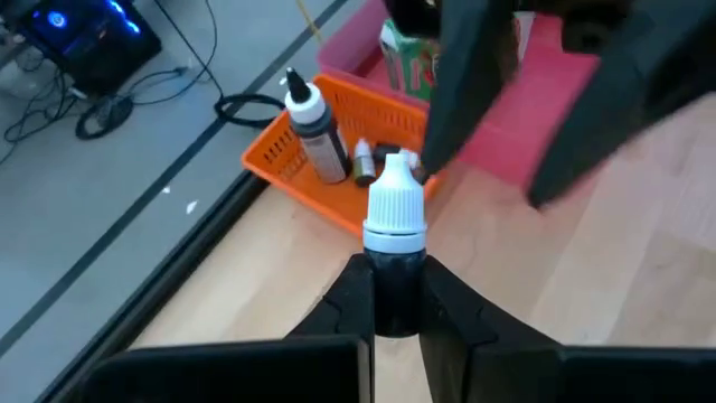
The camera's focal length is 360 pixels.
Is the taller capped bottle under 60 millimetres wide? Answer yes or no. Answer: yes
can you tell me if the taller capped bottle is down or up from the white cap at (395, 242) in the picture? Answer: up
To end up at the white cap at (395, 242), does the taller capped bottle have to move farther from the camera or closer to it? Answer: closer
